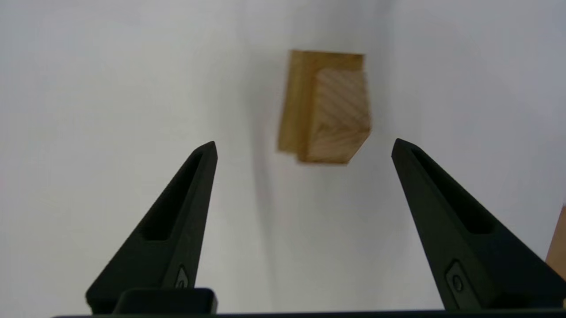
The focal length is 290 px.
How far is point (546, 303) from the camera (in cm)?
6.2
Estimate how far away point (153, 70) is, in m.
0.185
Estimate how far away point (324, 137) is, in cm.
15.0
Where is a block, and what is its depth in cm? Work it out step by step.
Position in the image: (325, 128)
Edges: (322, 162), (330, 52)
Span in the image = sqrt((330 - 322)^2 + (162 - 52)^2) = 110 px
Actual span: about 5.7 cm
Distance = focal length * actual span / span in the image = 290 * 5.7 / 110 = 15.0 cm
